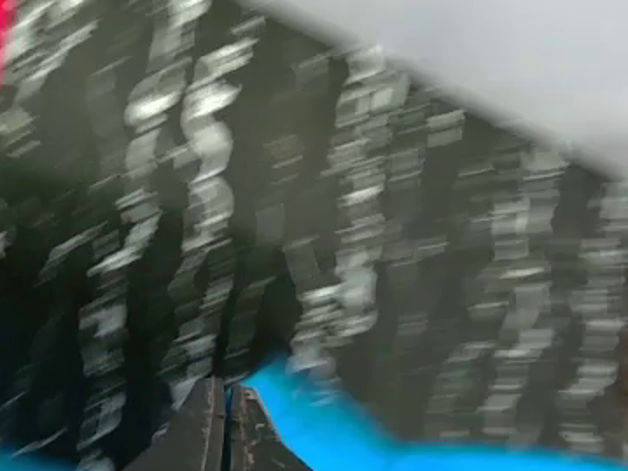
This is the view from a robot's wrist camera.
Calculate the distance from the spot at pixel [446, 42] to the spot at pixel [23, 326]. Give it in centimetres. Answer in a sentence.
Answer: The 3D distance between the spot at pixel [446, 42] and the spot at pixel [23, 326] comes to 35.7 cm.
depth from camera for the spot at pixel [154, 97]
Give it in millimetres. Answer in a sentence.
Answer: In this image, the depth of the spot at pixel [154, 97] is roughly 444 mm.
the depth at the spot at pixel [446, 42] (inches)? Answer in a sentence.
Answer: The spot at pixel [446, 42] is at a depth of 20.7 in.
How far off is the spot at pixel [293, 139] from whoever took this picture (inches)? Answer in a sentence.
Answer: Measured from the camera, the spot at pixel [293, 139] is 20.0 in away.
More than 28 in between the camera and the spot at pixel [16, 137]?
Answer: no
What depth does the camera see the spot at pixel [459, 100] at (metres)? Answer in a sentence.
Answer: The camera is separated from the spot at pixel [459, 100] by 0.611 m.
